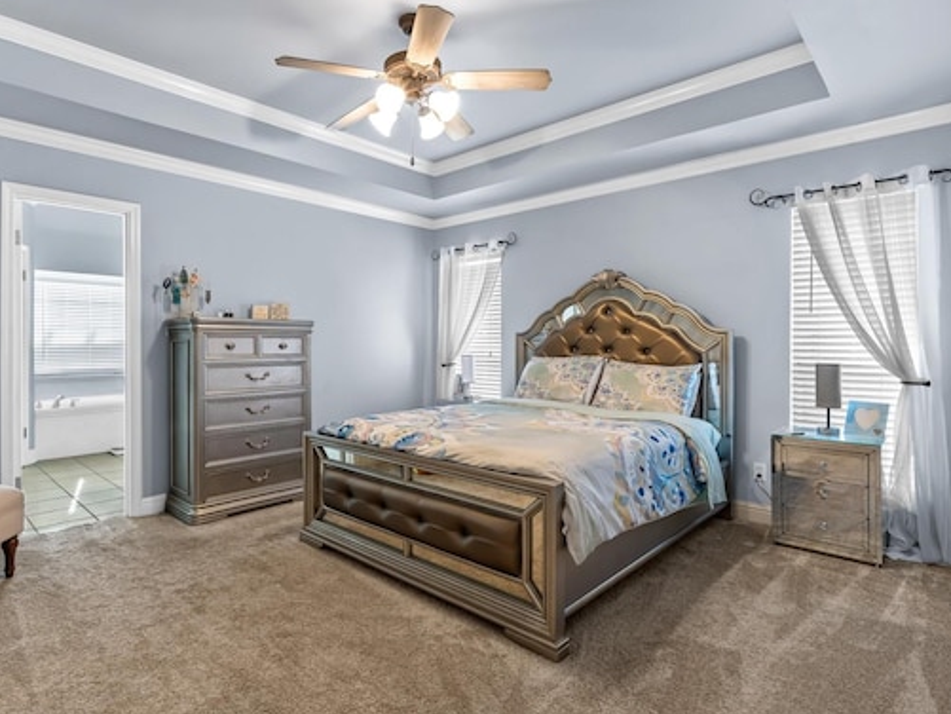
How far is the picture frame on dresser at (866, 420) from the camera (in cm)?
333.2
